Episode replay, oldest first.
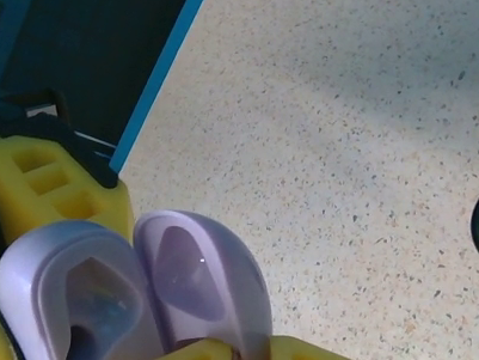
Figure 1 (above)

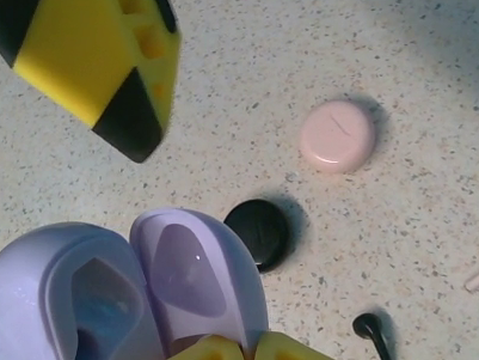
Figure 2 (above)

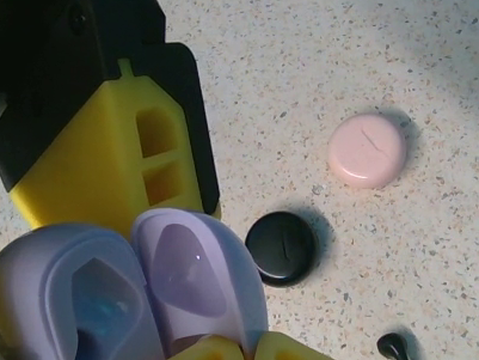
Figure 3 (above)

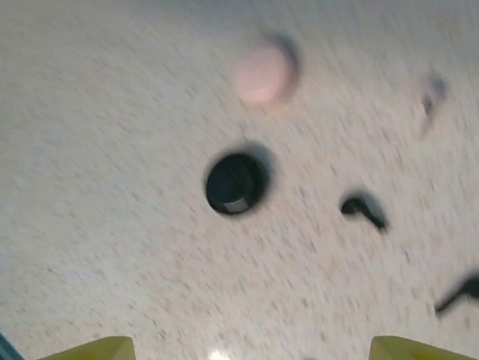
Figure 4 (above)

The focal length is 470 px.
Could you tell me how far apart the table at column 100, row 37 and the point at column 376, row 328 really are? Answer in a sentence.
As the crow flies, the table at column 100, row 37 to the point at column 376, row 328 is 37 cm.

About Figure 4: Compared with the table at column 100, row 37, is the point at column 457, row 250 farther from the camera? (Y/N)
N

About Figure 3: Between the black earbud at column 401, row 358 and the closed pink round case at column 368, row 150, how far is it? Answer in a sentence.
The distance separating the closed pink round case at column 368, row 150 and the black earbud at column 401, row 358 is roughly 12 cm.

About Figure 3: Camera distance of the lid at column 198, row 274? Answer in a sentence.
Measured from the camera, the lid at column 198, row 274 is 8 cm away.

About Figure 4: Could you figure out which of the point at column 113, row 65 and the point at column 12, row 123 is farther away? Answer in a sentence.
Comparing the point at column 12, row 123 and the point at column 113, row 65, the more distant object is the point at column 12, row 123.

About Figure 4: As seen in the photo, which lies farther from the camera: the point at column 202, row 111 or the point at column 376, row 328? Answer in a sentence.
Of the point at column 202, row 111 and the point at column 376, row 328, the camera is farther from the point at column 202, row 111.

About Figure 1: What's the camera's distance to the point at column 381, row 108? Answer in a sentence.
Seen from the camera, the point at column 381, row 108 lies at a depth of 31 cm.

